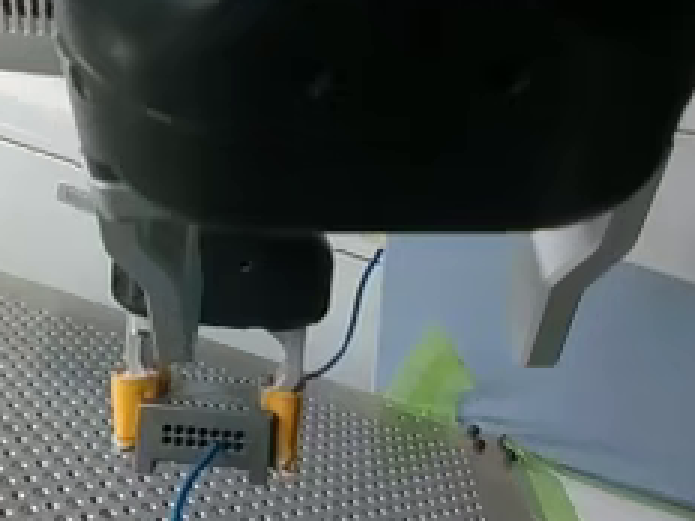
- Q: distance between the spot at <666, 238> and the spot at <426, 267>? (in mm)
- ~522 millimetres
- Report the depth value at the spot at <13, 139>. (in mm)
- ~1235 millimetres
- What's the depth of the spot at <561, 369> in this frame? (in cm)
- ~101.7 centimetres
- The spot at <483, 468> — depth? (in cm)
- ~77.1 centimetres
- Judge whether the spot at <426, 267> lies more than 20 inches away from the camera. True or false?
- True
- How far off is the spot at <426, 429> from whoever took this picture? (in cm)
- ~81.3 centimetres
